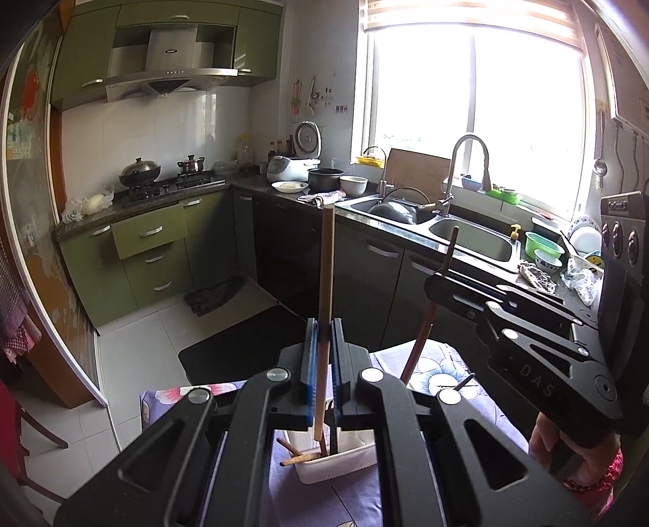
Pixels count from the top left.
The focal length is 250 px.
From the viewpoint of this photo, point (x=130, y=292) is 50.9 inches away.
In camera coordinates, point (x=444, y=331) has a depth of 31.9 inches.
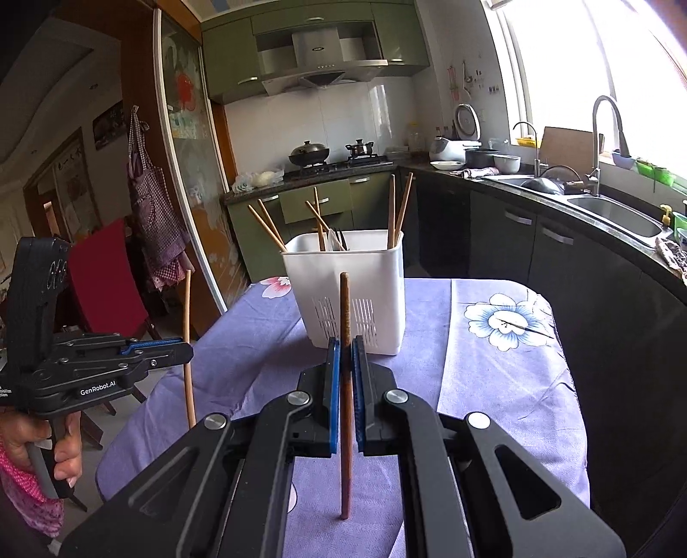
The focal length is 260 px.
From the viewpoint of this photo, point (x=294, y=506) is 7.2 inches away.
In camera coordinates, point (x=424, y=377) has a depth of 11.9 inches.
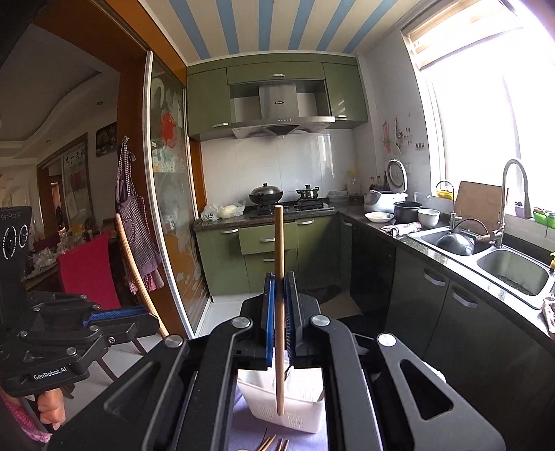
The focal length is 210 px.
From the viewpoint of this photo, point (x=332, y=129) is 85.2 inches away.
In camera coordinates, point (x=178, y=346) has a depth of 2.4 inches.
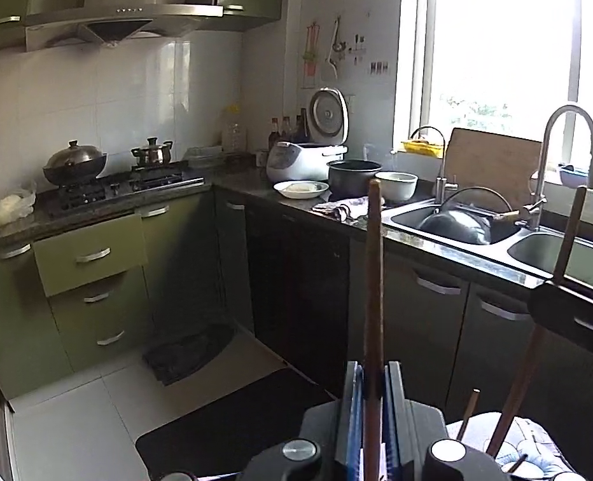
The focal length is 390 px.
From the viewpoint of this photo, point (x=238, y=39) is 86.7 inches away.
In camera coordinates, point (x=74, y=314) has a depth of 58.5 inches.
